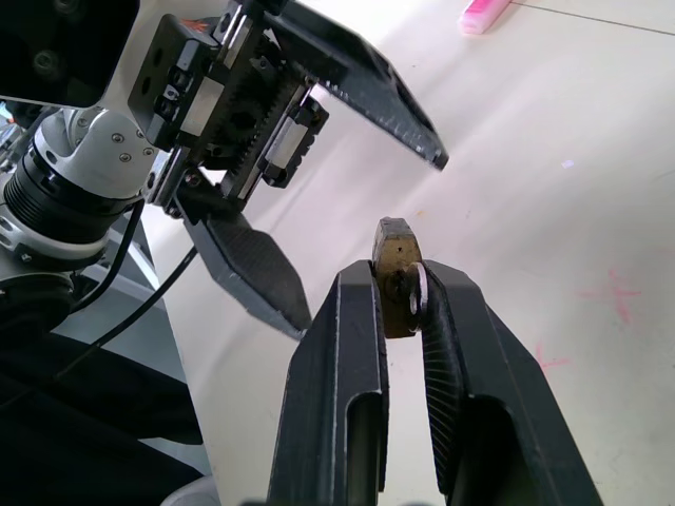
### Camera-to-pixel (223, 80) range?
119mm

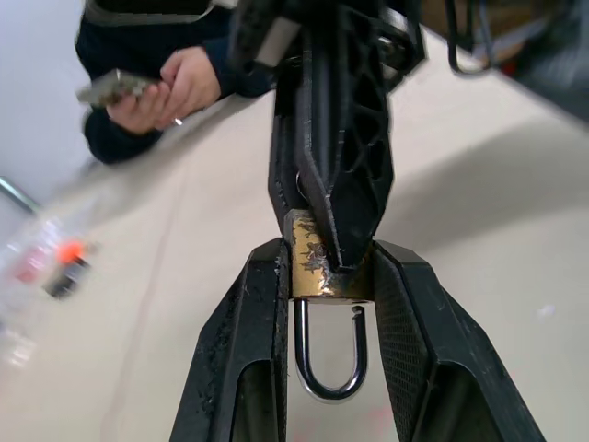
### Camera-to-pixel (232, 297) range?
73mm

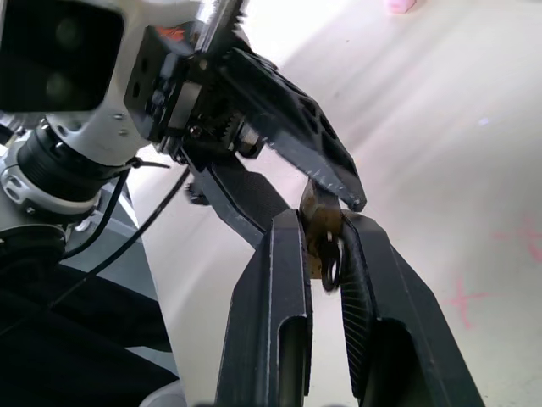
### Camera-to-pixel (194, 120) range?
129mm

